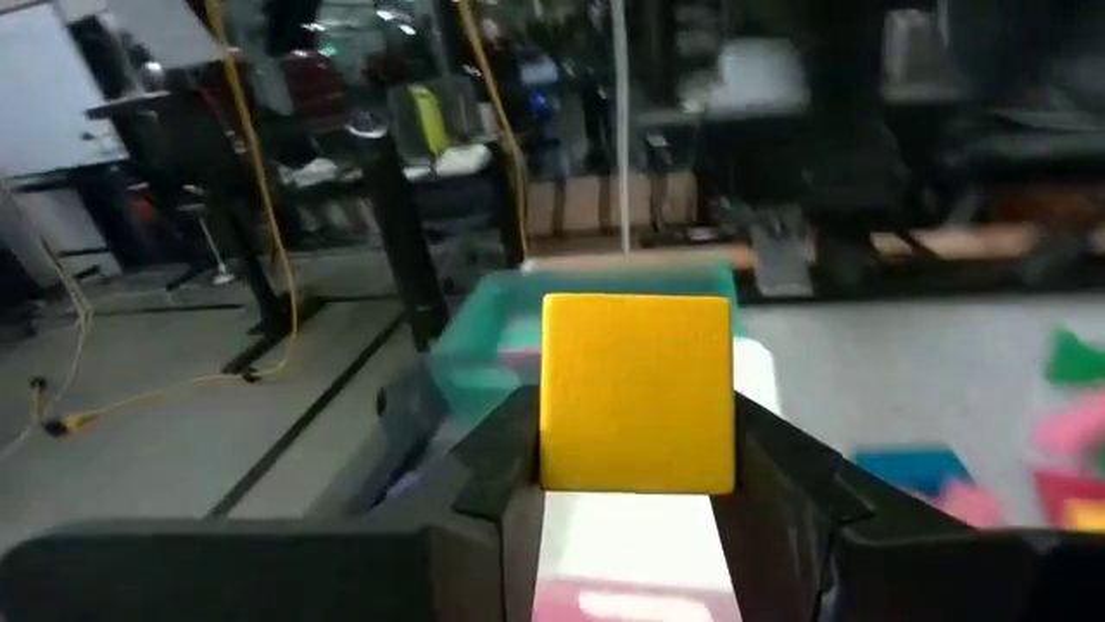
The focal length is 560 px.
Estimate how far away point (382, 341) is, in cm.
242.8
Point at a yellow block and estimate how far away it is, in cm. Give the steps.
Pixel: (637, 396)
Opposite edges: (637, 294), (637, 493)
Apparent span = 493 - 294 = 199 px
Actual span ≈ 3.1 cm
Distance from the camera = focal length * actual span / apparent span = 560 * 3.1 / 199 = 8.7 cm
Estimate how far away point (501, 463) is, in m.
0.073
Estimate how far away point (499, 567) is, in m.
0.066
